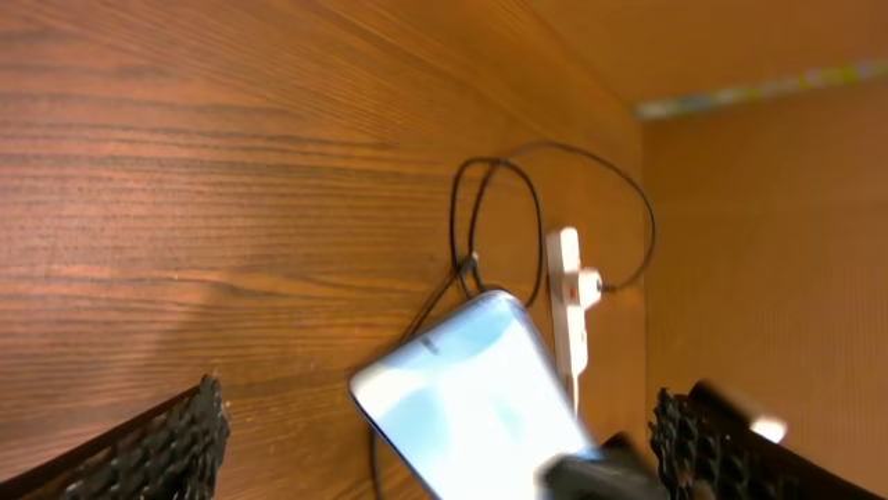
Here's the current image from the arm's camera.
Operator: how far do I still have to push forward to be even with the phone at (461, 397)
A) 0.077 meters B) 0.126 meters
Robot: A
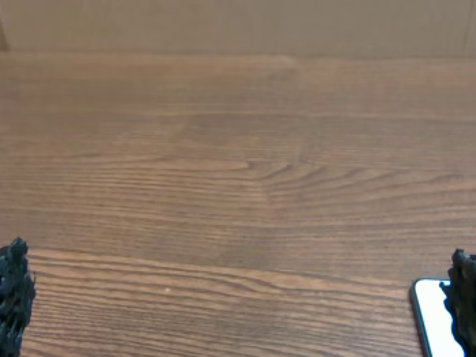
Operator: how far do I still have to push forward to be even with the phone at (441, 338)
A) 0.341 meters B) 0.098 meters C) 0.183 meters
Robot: B
